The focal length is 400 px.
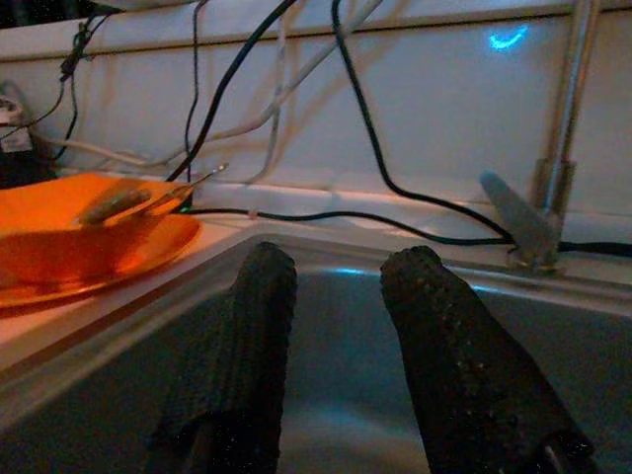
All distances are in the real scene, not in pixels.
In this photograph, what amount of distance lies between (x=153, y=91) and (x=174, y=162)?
8.6cm

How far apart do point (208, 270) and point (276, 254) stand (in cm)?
25.1

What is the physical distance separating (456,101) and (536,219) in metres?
0.13

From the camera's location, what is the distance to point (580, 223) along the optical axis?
0.33m

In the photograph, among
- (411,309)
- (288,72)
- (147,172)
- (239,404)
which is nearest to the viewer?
(239,404)

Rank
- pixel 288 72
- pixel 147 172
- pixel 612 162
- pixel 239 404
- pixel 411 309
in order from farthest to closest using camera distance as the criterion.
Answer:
1. pixel 147 172
2. pixel 288 72
3. pixel 612 162
4. pixel 411 309
5. pixel 239 404

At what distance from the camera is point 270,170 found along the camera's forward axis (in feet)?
1.47

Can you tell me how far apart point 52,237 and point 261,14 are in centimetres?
27.4

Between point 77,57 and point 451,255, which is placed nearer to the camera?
point 451,255

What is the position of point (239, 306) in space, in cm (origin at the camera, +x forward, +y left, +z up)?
(7.2, 1.3, -1.3)

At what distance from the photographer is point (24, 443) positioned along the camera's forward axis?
187 millimetres

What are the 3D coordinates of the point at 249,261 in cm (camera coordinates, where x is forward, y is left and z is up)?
(9.1, 1.5, -0.7)

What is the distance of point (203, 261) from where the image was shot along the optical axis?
1.134 ft

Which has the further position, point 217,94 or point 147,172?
point 147,172

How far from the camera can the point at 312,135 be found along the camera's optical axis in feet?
1.34

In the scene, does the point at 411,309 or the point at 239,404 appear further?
the point at 411,309

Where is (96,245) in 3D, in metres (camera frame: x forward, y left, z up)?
(0.271, 0.149, -0.009)

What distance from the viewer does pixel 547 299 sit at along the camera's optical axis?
0.28m

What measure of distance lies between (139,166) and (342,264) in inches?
12.61

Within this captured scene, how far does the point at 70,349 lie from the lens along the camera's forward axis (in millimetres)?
230

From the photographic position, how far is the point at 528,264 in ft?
1.00

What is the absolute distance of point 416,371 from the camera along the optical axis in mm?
78

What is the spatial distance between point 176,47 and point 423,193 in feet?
1.03
